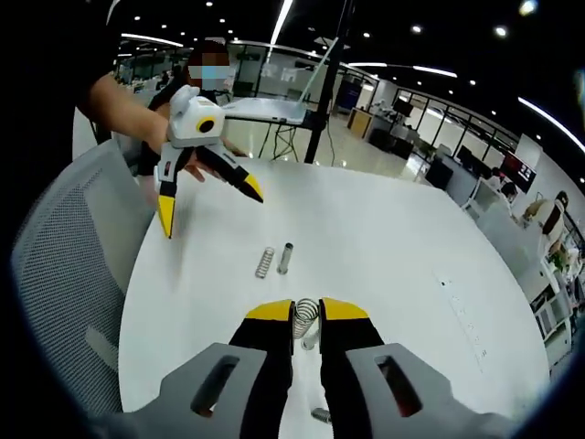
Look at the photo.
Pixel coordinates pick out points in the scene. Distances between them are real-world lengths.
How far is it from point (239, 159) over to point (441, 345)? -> 0.668 m
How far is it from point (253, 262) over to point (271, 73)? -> 5.630 m
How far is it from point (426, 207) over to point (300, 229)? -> 0.543 m
